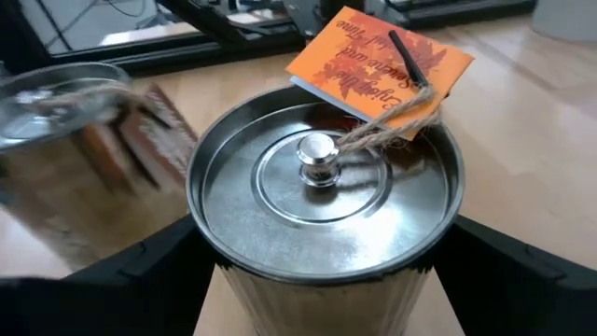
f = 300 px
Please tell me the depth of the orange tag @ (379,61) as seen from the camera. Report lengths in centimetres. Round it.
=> roughly 11 cm
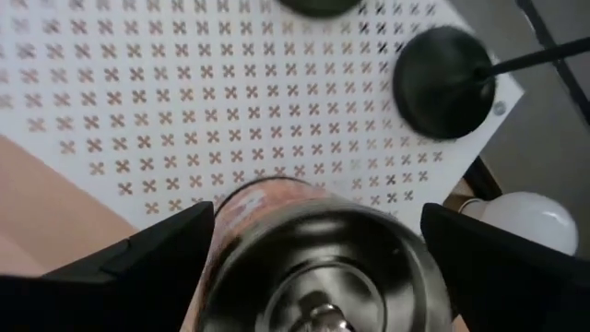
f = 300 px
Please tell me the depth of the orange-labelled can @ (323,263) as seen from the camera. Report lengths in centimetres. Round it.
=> roughly 9 cm
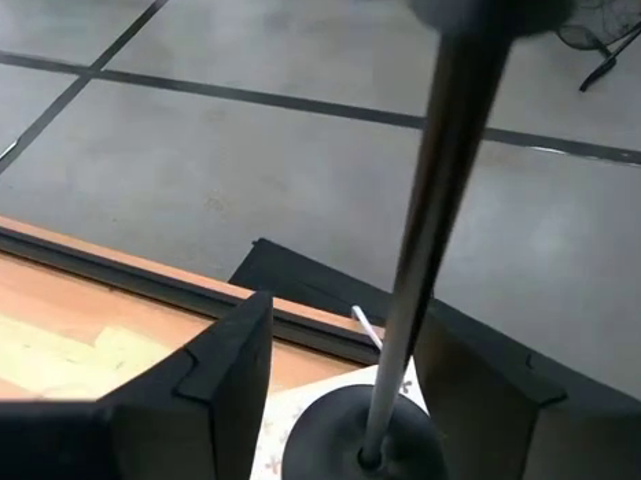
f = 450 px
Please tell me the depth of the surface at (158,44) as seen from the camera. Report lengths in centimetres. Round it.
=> roughly 211 cm
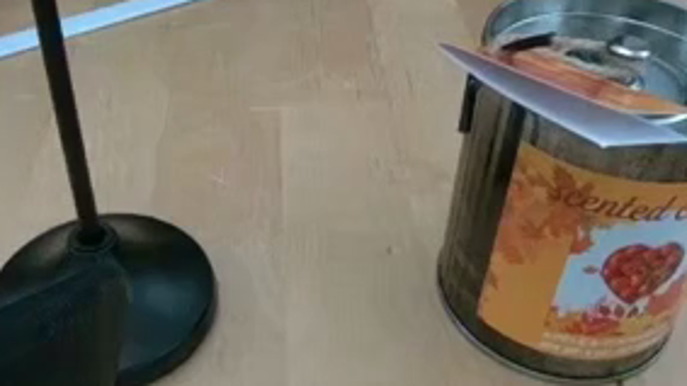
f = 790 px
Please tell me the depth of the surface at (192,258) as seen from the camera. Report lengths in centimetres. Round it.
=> roughly 25 cm
